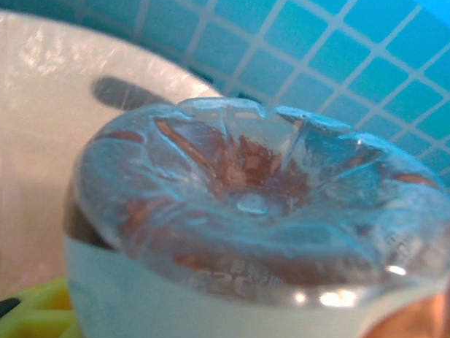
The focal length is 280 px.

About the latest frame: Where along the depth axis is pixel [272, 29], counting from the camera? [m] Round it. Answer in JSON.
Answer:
{"value_m": 0.19}
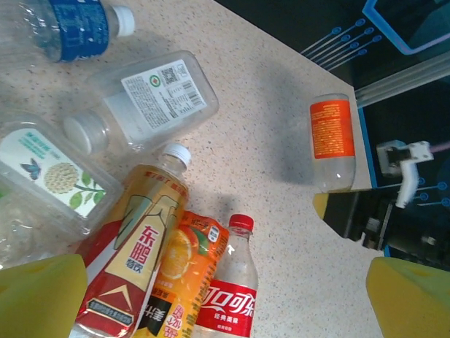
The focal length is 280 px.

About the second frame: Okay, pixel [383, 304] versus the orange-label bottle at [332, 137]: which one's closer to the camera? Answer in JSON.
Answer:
{"value": "pixel [383, 304]"}
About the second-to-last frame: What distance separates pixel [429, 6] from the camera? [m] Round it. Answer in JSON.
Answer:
{"value_m": 0.17}
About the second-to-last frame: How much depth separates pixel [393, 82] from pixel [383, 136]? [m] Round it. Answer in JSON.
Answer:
{"value_m": 0.04}
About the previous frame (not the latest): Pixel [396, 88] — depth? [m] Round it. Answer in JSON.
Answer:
{"value_m": 0.21}
